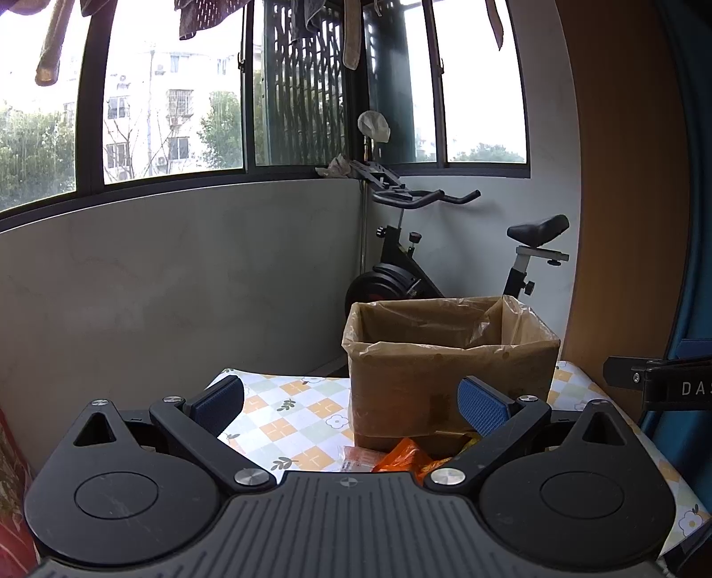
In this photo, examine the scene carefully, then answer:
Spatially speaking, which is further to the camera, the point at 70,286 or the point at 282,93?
the point at 282,93

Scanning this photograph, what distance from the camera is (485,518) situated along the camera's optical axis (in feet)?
0.150

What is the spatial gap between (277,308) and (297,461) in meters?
0.919

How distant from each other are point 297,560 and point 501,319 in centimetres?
54.1

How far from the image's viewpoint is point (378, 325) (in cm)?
55.8

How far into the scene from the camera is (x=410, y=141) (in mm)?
1565

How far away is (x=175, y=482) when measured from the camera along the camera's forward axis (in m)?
0.053

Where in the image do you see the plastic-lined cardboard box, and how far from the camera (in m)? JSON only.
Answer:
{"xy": [449, 364], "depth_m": 0.351}

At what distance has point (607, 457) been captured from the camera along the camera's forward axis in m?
0.053

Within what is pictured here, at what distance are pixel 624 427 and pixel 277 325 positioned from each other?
1.339m

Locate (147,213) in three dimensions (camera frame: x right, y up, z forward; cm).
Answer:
(-65.3, 27.5, 89.4)

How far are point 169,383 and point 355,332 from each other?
3.042 ft

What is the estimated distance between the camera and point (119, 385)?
35.16 inches

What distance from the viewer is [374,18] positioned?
1.485 m

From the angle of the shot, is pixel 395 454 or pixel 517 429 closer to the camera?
pixel 517 429

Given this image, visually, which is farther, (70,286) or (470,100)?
(470,100)

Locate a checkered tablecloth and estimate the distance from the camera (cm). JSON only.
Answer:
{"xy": [289, 413], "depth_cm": 57.9}

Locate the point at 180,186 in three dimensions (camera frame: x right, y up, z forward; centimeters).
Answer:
(-67.3, 44.1, 112.2)

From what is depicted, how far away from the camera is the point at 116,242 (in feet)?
2.734
